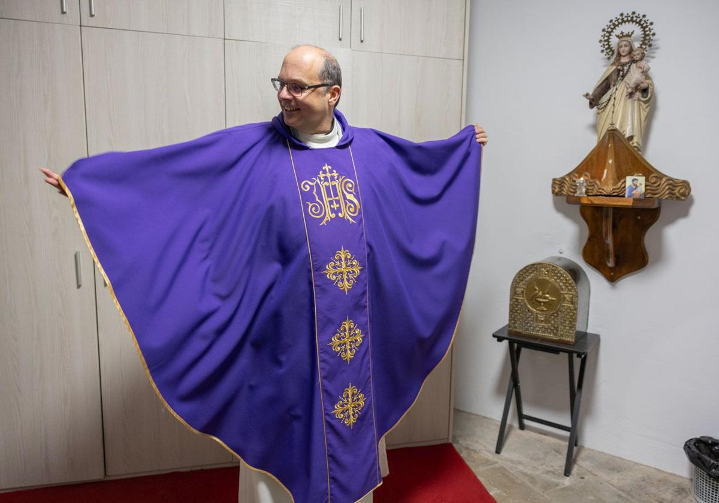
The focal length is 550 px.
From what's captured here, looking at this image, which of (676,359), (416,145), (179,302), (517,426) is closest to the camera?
(179,302)

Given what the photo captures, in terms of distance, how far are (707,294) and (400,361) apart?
1.48 meters

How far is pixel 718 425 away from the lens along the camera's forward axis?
2.49m

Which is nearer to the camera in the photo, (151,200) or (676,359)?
(151,200)

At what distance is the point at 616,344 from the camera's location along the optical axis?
2.74m

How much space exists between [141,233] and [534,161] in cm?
205

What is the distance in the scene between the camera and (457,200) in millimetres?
2197

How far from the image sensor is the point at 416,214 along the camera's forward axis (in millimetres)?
2092

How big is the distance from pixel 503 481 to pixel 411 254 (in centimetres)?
129

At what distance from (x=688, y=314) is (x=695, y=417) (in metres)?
0.48

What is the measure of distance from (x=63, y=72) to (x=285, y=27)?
0.92m

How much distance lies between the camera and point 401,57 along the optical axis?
2.54 meters

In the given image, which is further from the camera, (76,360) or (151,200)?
(76,360)

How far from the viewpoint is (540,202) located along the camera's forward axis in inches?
114

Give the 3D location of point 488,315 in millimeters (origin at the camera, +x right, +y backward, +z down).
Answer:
(734, -3158, 365)

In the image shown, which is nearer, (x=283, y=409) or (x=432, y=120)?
(x=283, y=409)

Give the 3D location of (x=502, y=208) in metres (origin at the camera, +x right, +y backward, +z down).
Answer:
(0.79, -3.04, -0.24)

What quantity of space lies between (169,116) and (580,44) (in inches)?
77.3

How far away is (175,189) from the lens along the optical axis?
1694mm

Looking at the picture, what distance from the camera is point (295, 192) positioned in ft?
5.82

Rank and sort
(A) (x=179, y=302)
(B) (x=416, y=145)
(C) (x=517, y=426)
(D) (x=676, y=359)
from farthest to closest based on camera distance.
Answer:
(C) (x=517, y=426), (D) (x=676, y=359), (B) (x=416, y=145), (A) (x=179, y=302)

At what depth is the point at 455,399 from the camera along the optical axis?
3.37 m

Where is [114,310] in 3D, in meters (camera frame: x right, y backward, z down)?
(-1.07, -2.41, 0.26)
